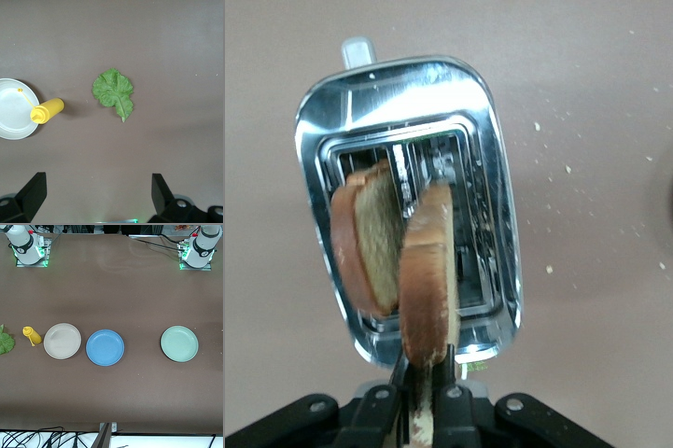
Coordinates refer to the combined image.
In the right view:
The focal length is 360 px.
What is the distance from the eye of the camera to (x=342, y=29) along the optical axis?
40.1 centimetres

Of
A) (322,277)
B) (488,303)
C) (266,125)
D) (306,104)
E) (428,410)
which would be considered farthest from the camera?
(322,277)

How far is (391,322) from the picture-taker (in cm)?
29.5

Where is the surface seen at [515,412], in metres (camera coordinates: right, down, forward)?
(0.020, 0.055, 0.105)

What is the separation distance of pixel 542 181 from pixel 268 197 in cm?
34.2

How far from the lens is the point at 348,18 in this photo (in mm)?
398

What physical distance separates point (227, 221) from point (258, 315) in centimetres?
13.6

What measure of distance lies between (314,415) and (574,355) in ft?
1.580

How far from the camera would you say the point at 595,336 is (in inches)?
19.85

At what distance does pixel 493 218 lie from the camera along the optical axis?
0.273 m

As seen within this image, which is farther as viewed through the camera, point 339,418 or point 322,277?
point 322,277

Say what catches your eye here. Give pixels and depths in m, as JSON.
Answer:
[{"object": "bread slice", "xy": [428, 281], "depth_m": 0.142}]

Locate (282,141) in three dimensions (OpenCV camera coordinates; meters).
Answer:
(-0.199, -0.099, 0.432)

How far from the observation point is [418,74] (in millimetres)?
245

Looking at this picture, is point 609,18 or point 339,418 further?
point 609,18

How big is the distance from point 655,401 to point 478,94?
1.772 ft

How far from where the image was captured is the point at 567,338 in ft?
1.657

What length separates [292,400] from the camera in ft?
1.744
